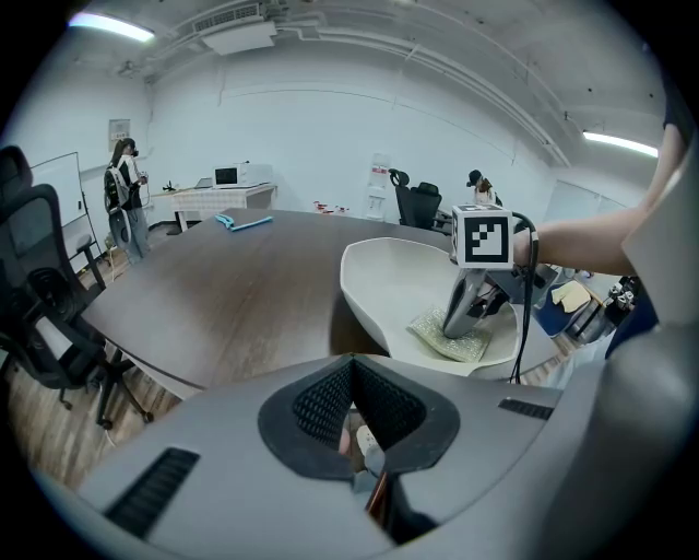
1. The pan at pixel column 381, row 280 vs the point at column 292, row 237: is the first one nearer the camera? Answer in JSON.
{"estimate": true}
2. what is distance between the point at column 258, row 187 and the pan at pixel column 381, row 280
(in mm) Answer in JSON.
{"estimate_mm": 2096}
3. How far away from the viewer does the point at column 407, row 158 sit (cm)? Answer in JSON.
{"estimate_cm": 223.4}
